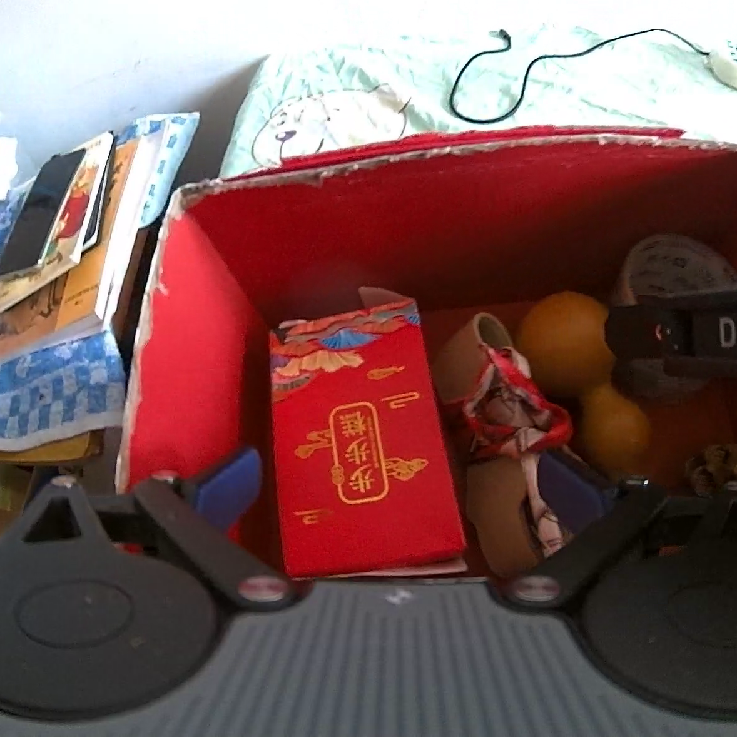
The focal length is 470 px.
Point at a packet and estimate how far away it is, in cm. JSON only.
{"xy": [363, 443], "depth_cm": 18.8}
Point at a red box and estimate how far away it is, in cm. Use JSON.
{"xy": [188, 325], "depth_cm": 16.6}
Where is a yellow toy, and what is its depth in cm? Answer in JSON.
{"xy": [570, 350], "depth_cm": 19.9}
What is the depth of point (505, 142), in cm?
16.1
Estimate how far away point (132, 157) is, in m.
0.365
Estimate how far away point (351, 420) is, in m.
0.193
